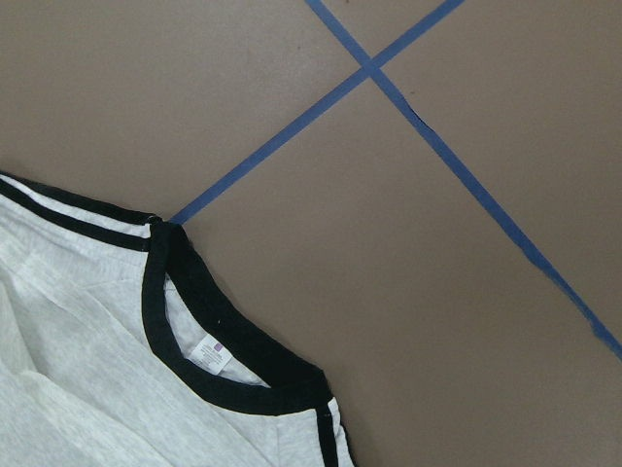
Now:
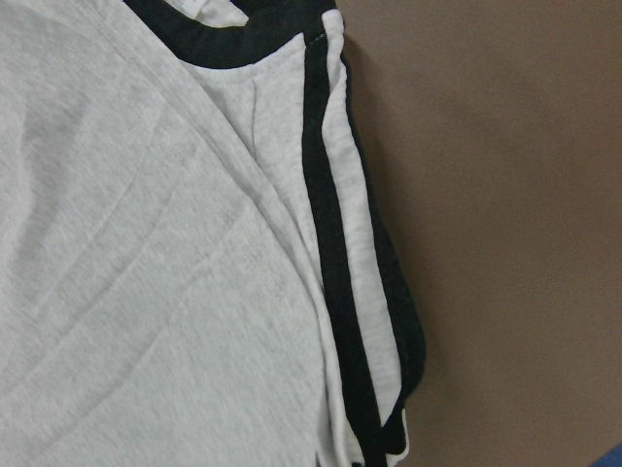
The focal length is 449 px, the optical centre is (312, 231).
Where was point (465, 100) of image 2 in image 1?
out of view
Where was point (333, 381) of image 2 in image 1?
out of view
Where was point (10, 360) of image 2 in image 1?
out of view
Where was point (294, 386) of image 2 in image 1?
out of view
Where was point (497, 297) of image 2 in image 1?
out of view
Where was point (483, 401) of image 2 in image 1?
out of view
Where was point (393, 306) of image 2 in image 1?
out of view
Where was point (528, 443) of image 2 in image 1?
out of view
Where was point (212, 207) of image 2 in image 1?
out of view
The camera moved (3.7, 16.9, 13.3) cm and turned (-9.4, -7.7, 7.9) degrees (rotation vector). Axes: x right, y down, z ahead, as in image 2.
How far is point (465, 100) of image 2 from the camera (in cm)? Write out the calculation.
Same point in image 1: out of view, so can't triangulate
Depth ≈ 19.5 cm
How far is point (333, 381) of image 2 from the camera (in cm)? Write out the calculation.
Same point in image 1: out of view, so can't triangulate
Depth ≈ 19.2 cm
